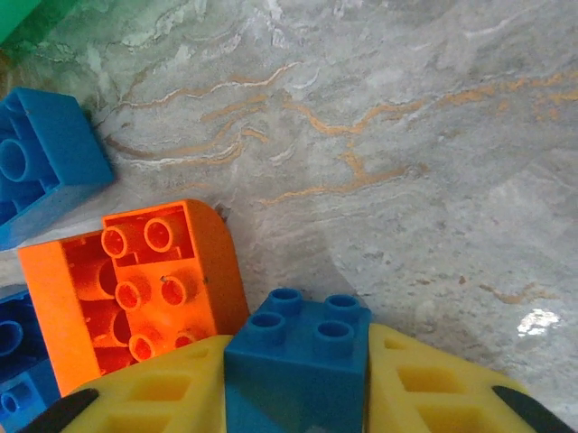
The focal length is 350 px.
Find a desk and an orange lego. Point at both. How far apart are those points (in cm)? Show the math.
Desk: pixel (406, 135), depth ≈ 9.0 cm
Orange lego: pixel (149, 280), depth ≈ 10.1 cm
Difference in the image plane ≈ 8.1 cm
Depth difference = 10.1 - 9.0 = 1.1 cm
Straight-line distance = √(difference in the image plane² + depth difference²) = √(8.1² + 1.1²) = 8.2 cm
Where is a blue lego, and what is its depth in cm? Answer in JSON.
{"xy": [298, 346], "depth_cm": 8.0}
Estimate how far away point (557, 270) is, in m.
0.08
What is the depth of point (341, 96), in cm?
9.4
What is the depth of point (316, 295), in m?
0.11
